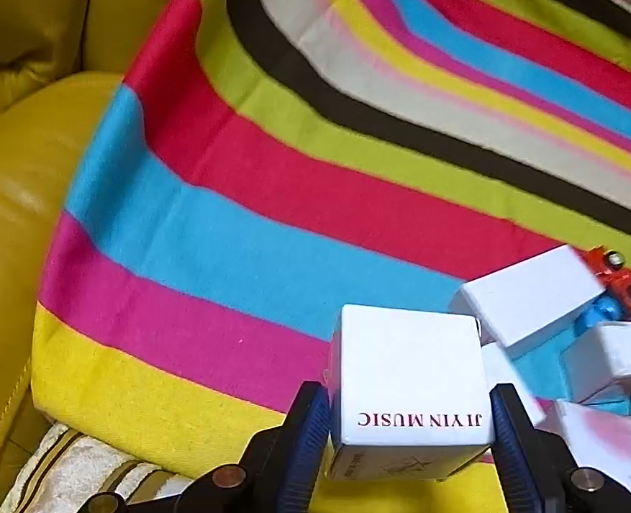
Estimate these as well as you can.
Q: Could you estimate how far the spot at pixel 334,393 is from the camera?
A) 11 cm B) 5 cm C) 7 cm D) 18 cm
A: A
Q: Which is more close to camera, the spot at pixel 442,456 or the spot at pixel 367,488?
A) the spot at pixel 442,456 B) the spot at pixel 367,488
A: A
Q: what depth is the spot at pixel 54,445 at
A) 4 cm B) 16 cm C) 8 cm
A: B
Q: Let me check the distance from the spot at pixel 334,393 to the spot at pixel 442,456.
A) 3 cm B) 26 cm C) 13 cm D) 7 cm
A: A
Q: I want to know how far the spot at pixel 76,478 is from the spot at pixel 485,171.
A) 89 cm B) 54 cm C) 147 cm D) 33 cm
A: D
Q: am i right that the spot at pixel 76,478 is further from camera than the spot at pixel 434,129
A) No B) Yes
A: A
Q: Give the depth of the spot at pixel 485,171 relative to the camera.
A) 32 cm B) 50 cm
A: A
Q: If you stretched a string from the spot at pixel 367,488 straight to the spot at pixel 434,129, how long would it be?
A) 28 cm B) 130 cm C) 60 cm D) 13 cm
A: A
